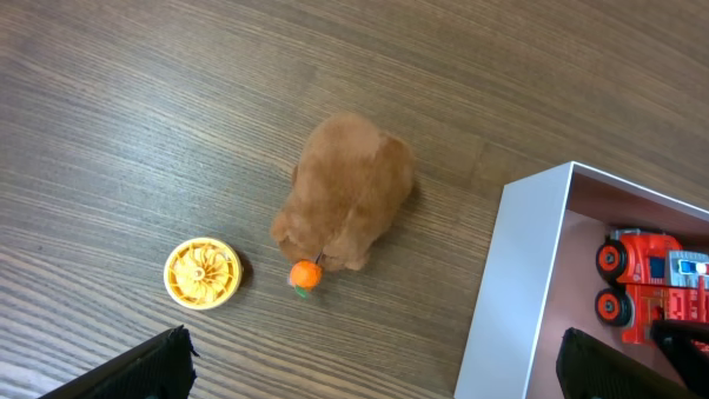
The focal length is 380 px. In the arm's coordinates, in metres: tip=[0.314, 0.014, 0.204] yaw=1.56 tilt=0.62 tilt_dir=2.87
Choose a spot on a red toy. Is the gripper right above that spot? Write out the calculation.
Red toy: at (657, 276)
Going straight down, the gripper lands at: (326, 292)
Gap right in the picture ~ 0.261 m
Gap up in the picture ~ 0.016 m
Picture right, in the arm's axes = (cos(yaw), sin(yaw)) = (cos(1.56), sin(1.56)) = (0.011, 1.000)
Picture up, in the arm's axes = (-sin(yaw), cos(yaw)) = (-1.000, 0.011)
Move = gap right * picture right + gap up * picture up = 0.261 * (0.011, 1.000) + 0.016 * (-1.000, 0.011) = (-0.013, 0.261) m
New position = tip + move = (0.314, 0.014) + (-0.013, 0.261) = (0.301, 0.275) m
Length of the move = sqrt((-0.013)**2 + 0.261**2) = 0.261 m
Lined up (within 0.02 m)? 0.261 >= 0.02, so no
